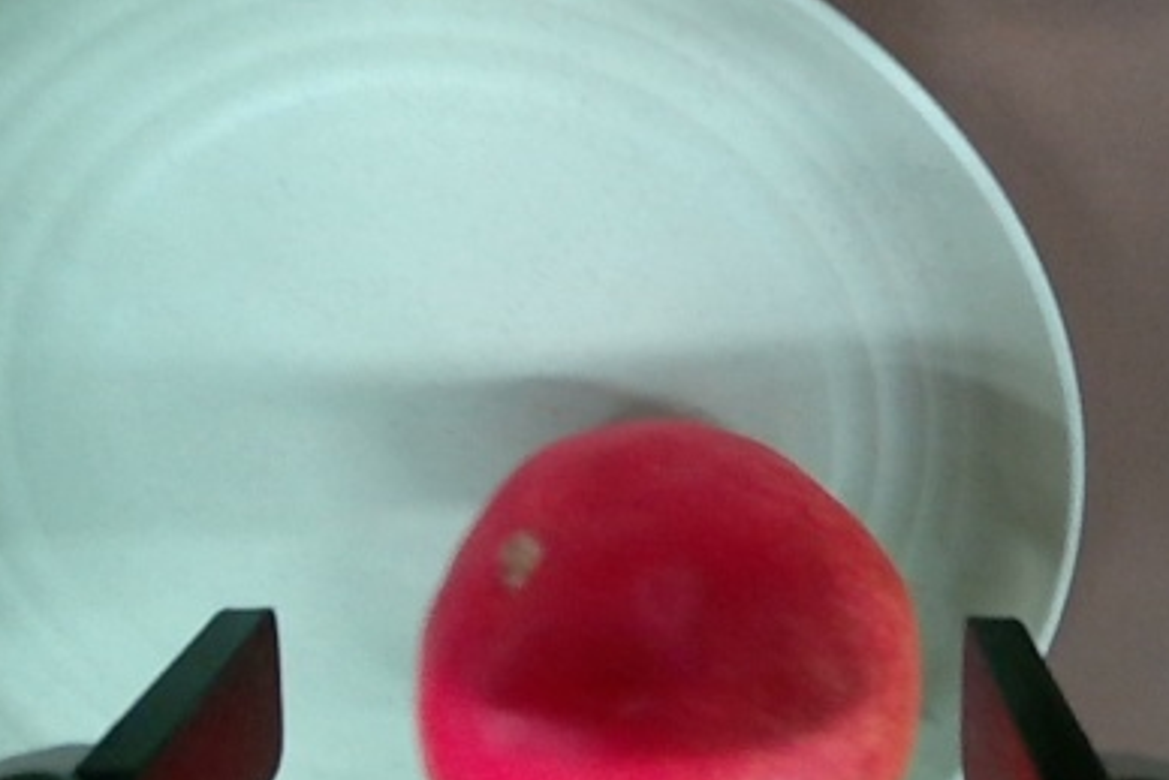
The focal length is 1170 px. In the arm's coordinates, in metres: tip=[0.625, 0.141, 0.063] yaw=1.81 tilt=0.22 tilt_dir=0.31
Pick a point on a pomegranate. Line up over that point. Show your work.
Pomegranate: at (670, 670)
Going straight down, the gripper lands at: (632, 642)
Offset right in the image ≈ 0.006 m
Offset up in the image ≈ 0.006 m, ignoring height (the point only appears below the landing spot because of the viewpoint)
Image right, in the arm's axes = (cos(yaw), sin(yaw)) = (cos(1.81), sin(1.81)) = (-0.237, 0.972)
Image up, in the arm's axes = (-sin(yaw), cos(yaw)) = (-0.972, -0.237)
Move = offset right × image right + offset up × image up = 0.006 × (-0.237, 0.972) + 0.006 × (-0.972, -0.237) = (-0.007, 0.004) m
Goal = tip + move = (0.625, 0.141) + (-0.007, 0.004) = (0.618, 0.145) m
Length of the move = √((-0.007)² + 0.004²) = 0.008 m
Lined up already (within 0.02 m)? 0.008 < 0.02, so yes
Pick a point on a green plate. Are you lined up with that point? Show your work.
Green plate: at (188, 275)
Going straight down, the gripper lands at: (632, 642)
Offset right in the image ≈ -0.079 m
Offset up in the image ≈ 0.034 m
Image right, in the arm's axes = (cos(yaw), sin(yaw)) = (cos(1.81), sin(1.81)) = (-0.237, 0.972)
Image up, in the arm's axes = (-sin(yaw), cos(yaw)) = (-0.972, -0.237)
Move = offset right × image right + offset up × image up = -0.079 × (-0.237, 0.972) + 0.034 × (-0.972, -0.237) = (-0.014, -0.085) m
Goal = tip + move = (0.625, 0.141) + (-0.014, -0.085) = (0.611, 0.056) m
Length of the move = √((-0.014)² + (-0.085)²) = 0.086 m
Lined up (within 0.02 m)? 0.086 ≥ 0.02, so no
